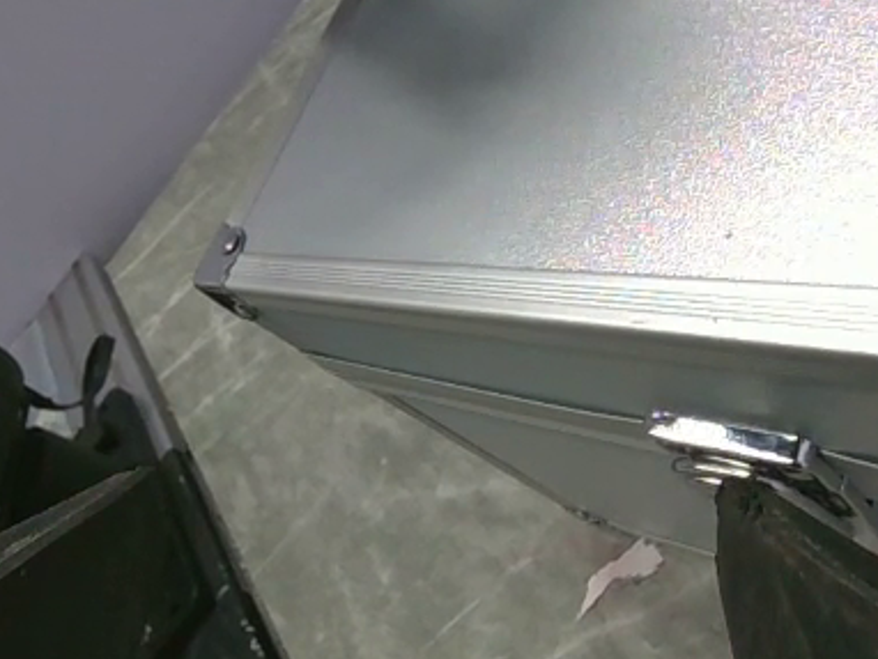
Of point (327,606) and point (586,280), point (586,280) is higher.
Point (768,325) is 164 millimetres above the floor.
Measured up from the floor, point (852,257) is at 164 millimetres.
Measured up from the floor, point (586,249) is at 163 millimetres.
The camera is 259 millimetres above the floor.
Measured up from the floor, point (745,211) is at 164 millimetres.
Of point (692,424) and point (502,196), point (502,196) is higher.
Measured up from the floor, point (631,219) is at 164 millimetres.
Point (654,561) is 0 millimetres above the floor.
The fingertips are 158 millimetres off the floor.
